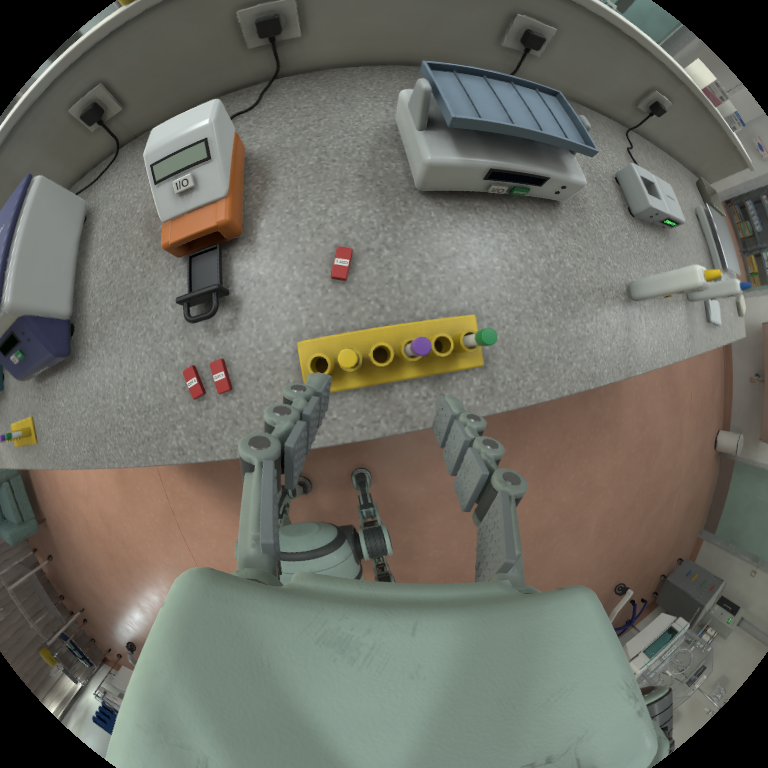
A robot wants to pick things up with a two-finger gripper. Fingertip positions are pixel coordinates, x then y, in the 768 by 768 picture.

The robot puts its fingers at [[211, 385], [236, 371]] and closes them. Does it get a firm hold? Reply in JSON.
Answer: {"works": true}

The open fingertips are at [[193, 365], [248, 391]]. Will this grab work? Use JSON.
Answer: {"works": false, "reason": "blocked"}

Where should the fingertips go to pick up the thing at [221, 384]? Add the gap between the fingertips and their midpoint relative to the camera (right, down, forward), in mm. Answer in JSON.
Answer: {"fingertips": [[209, 381], [236, 370]], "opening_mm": 40, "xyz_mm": [-185, -9, 288]}

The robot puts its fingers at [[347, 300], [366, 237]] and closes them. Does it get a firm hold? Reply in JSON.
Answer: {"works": false, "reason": "slips"}

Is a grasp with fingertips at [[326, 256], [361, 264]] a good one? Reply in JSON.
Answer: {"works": true}

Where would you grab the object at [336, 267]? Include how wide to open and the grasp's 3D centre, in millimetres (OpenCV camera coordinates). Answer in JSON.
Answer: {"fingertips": [[324, 262], [360, 268]], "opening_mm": 41, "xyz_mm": [-46, -131, 290]}

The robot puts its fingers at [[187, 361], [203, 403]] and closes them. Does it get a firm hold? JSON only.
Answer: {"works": true}

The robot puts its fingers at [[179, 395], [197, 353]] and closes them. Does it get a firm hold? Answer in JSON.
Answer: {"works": false, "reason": "slips"}

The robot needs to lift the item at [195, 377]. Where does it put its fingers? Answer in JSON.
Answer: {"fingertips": [[184, 389], [207, 374]]}

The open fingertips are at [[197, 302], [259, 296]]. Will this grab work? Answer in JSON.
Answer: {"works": false, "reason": "finger_hits_object"}

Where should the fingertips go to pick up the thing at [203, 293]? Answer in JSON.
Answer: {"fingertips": [[181, 315], [242, 299]]}

